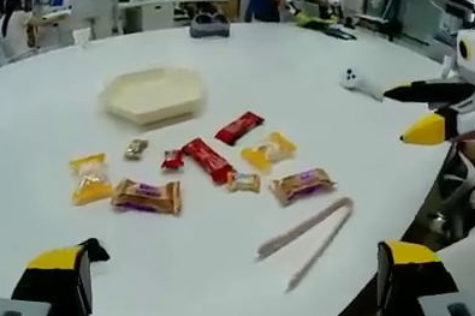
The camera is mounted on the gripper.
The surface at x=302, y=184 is 0.7 inches above the table.
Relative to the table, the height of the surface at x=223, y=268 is 0.0 inches.
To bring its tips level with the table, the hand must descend 4.8 inches.
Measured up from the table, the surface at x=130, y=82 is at 0.7 inches.
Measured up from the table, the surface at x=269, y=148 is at 0.8 inches.
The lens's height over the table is 9.2 inches.
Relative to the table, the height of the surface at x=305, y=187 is 0.6 inches.
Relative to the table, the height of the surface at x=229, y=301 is 0.0 inches.
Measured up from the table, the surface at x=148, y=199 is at 0.7 inches.
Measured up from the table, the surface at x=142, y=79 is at 0.7 inches.
